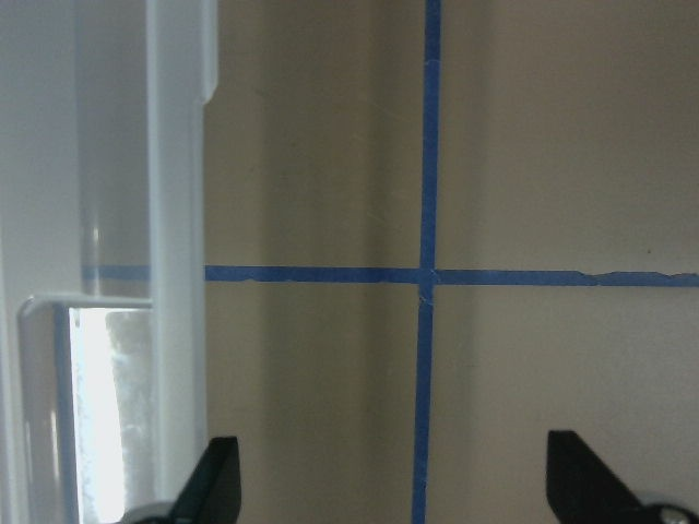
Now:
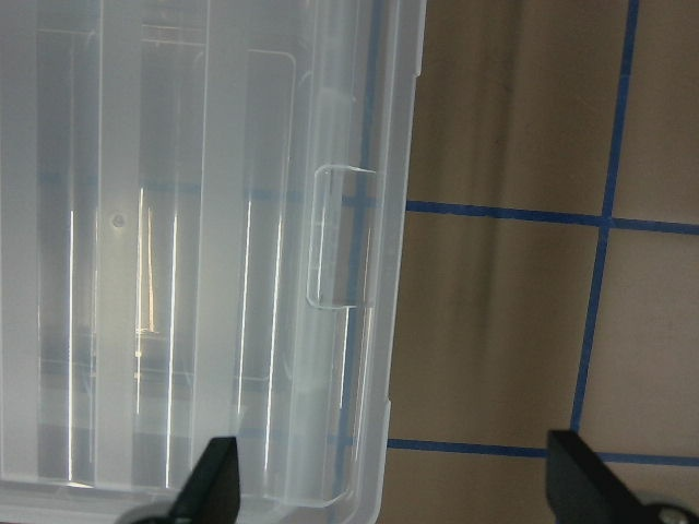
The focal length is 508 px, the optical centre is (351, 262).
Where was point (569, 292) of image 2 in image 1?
[385, 379]
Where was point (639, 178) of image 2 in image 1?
[469, 210]
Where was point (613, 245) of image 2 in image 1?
[441, 306]
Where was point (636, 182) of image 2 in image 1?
[465, 216]
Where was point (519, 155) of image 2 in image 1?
[288, 189]
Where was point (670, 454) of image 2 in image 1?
out of view
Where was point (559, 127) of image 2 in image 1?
[343, 143]
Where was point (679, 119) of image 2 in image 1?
[519, 121]
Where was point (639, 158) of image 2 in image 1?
[466, 181]
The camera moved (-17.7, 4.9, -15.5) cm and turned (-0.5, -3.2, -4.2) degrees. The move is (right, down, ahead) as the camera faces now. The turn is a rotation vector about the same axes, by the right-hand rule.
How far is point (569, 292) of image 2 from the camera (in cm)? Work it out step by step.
Match in image 1: (385, 379)
Lens distortion: small
Corrected for the turn = (385, 379) rotated by (0.5, 3.2, 4.2) degrees = (405, 378)
Parallax in x = 405 - 569 = -164 px
Pixels from centre = 405 - 351 = 54 px
Depth = (focal length · move right - pixels from centre · move ahead) / parallax = (508 · (-17.7) - 54 · (-15.5)) / (-164) = (-8991.6 - (-837)) / (-164) = -8154.6 / (-164) = 49.7 cm
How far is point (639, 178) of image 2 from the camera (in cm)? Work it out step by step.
Match in image 1: (469, 210)
Lens distortion: small
Corrected for the turn = (469, 210) rotated by (0.5, 3.2, 4.2) degrees = (503, 215)
Parallax in x = 503 - 639 = -136 px
Pixels from centre = 503 - 351 = 152 px
Depth = (focal length · move right - pixels from centre · move ahead) / parallax = (508 · (-17.7) - 152 · (-15.5)) / (-136) = (-8991.6 - (-2356)) / (-136) = -6635.6 / (-136) = 48.8 cm
